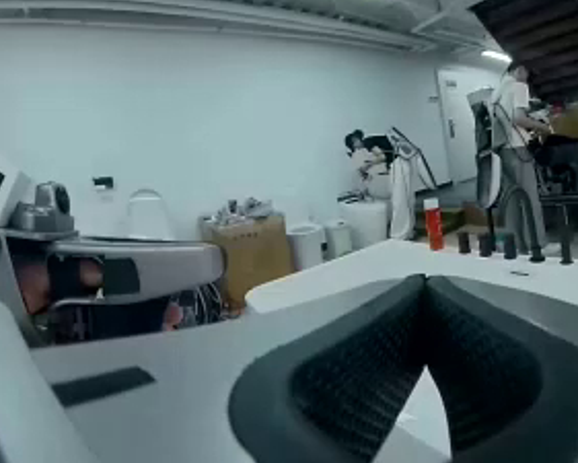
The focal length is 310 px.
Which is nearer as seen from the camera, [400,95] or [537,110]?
[537,110]

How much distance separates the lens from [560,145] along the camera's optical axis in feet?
6.269

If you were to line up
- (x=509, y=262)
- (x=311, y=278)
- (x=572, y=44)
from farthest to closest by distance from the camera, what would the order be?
(x=572, y=44), (x=311, y=278), (x=509, y=262)

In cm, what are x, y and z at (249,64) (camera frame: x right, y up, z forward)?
(-60.2, 198.2, 367.6)

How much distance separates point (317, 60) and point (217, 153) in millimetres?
1865

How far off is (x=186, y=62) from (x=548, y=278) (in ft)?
12.827

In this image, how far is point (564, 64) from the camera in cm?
299.9

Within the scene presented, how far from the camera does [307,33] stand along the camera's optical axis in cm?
366.9

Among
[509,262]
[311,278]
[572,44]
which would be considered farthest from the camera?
[572,44]

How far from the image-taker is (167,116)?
11.368 feet

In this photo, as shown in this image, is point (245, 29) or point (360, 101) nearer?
point (245, 29)

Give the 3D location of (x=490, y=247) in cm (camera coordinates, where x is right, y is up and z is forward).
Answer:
(78.6, -11.6, 112.4)

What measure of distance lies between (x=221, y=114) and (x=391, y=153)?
6.745ft

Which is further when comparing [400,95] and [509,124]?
[400,95]

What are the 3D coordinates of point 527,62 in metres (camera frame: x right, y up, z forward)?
(3.651, 2.503, 3.395)

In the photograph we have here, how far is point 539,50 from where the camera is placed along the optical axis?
3.081 metres

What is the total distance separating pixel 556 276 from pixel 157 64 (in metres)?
3.983

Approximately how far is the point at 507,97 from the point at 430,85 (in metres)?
3.374

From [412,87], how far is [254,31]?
2845 millimetres

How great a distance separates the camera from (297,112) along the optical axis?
398.3 centimetres

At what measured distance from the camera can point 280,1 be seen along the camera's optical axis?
347.2 cm

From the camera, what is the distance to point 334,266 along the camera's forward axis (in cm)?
154.9

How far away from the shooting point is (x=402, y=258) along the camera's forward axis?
1.409 meters
